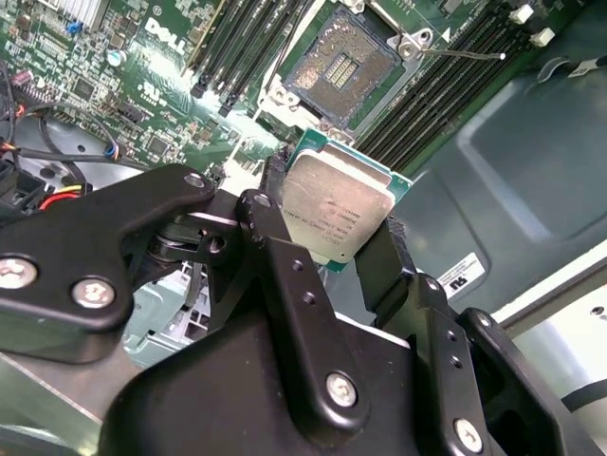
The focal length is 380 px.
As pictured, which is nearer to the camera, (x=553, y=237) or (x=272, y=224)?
(x=272, y=224)

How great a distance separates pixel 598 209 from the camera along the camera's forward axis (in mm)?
154

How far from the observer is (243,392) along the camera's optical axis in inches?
2.44

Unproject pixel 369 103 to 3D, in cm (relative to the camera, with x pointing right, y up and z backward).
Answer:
(4.5, 8.2, -25.2)

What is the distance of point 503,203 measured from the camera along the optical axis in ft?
0.650

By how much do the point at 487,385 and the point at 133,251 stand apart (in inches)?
3.98

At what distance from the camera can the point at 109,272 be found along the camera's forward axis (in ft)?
0.221

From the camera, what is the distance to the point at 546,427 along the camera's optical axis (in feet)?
0.282

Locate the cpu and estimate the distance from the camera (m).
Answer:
[337,212], 0.148 m

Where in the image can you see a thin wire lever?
[465,54]

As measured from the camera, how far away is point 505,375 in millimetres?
100

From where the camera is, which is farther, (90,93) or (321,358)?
(90,93)

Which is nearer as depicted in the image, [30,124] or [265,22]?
[265,22]

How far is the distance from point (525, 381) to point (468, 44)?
208 millimetres

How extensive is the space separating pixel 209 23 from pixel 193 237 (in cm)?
17.7

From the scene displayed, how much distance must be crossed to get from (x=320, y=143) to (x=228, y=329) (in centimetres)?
8.9

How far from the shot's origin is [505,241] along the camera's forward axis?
0.602 feet

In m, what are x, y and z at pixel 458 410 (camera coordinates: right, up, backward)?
(0.031, -0.037, -0.073)

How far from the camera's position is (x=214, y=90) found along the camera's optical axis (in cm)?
24.9
